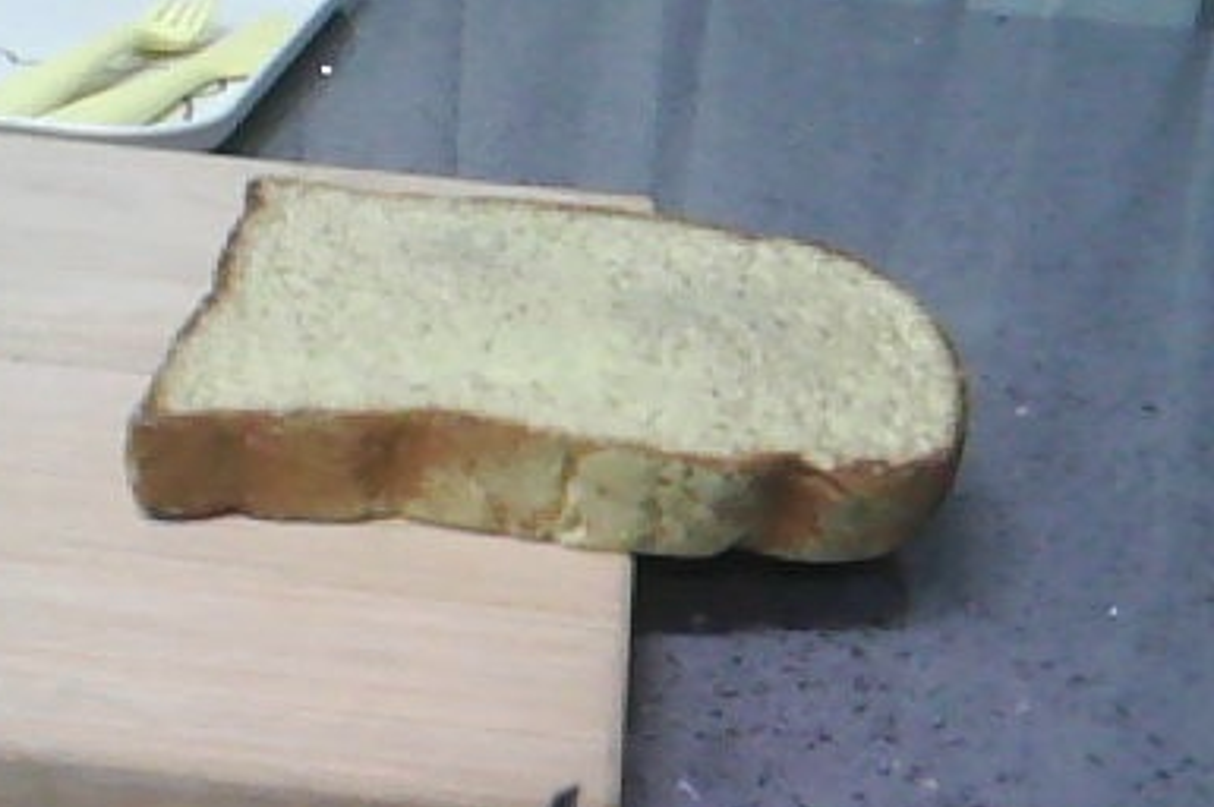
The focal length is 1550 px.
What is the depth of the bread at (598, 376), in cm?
27.6
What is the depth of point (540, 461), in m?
0.252
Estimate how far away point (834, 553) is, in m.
0.262
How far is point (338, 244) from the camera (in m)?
0.320
